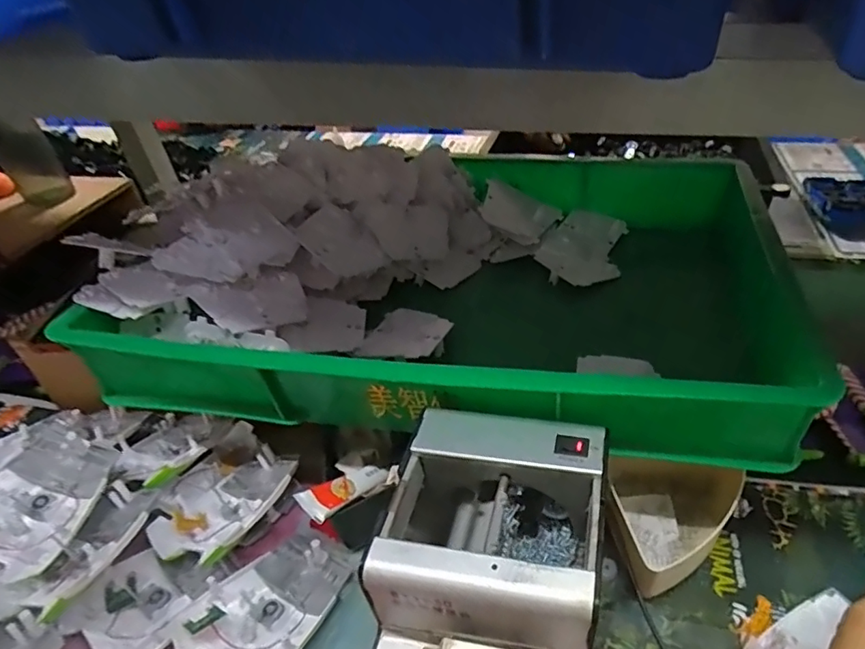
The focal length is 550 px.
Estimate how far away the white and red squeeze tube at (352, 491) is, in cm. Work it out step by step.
Edge pixels: (304, 512), (397, 466)
Real span ≈ 8.2 cm
Apparent span = √((397 − 304)² + (512 − 466)²) = 104 px
Distance = focal length × real span ÷ apparent span = 550 × 8.2 ÷ 104 = 43.4 cm
